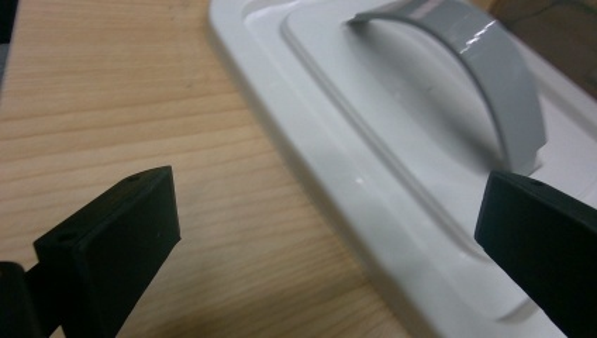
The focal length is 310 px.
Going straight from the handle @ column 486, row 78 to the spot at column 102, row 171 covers 16.9cm.
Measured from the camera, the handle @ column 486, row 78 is 13.1cm away.
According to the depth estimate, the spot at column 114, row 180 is 12.6cm from the camera.
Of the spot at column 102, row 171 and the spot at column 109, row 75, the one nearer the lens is the spot at column 102, row 171.
